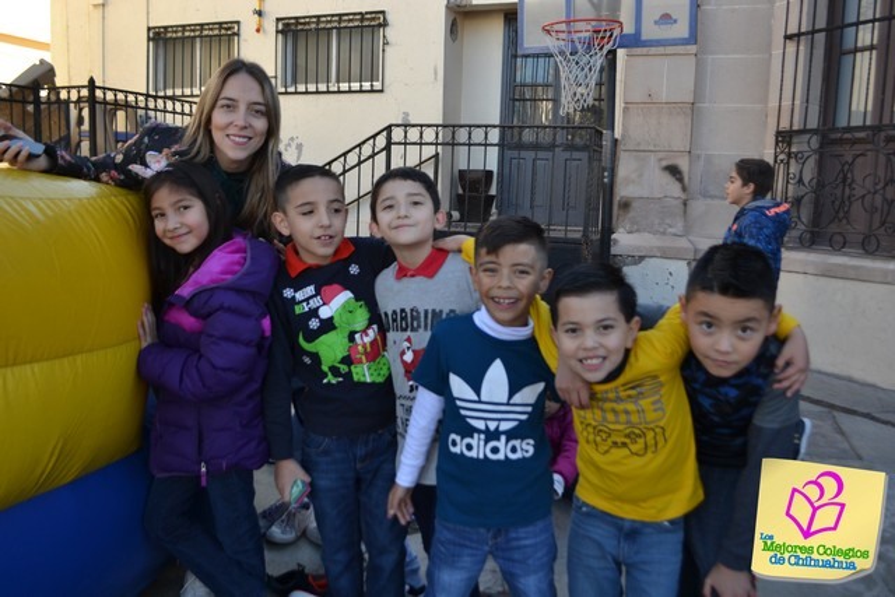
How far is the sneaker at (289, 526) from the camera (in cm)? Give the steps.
Edge pixels: (265, 536), (311, 517)
Actual size across the line of sight ≈ 21.7 cm
Size in pixels = √((311 − 265)² + (536 − 517)²) = 50 px
Focal length ≈ 720 px
Distance = focal length × actual size ÷ size in pixels = 720 × 21.7 ÷ 50 = 312.5 cm
